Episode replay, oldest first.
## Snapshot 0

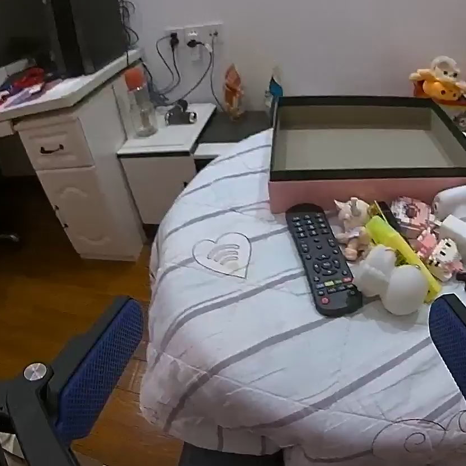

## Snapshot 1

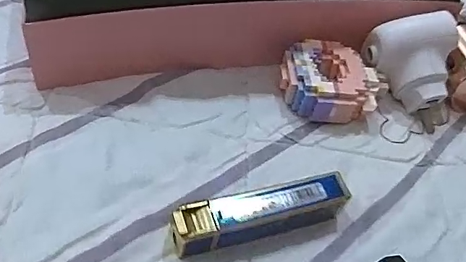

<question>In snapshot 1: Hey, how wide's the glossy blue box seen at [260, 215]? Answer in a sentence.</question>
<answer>Side to side, the width of the glossy blue box seen at [260, 215] is about 2.1 cm.</answer>
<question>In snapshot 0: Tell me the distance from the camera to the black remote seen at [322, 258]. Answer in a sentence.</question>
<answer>The black remote seen at [322, 258] lies at roughly 34.6 cm from the camera.</answer>
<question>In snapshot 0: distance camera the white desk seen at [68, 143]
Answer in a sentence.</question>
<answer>The white desk seen at [68, 143] appears at a camera distance of 96.8 cm.</answer>
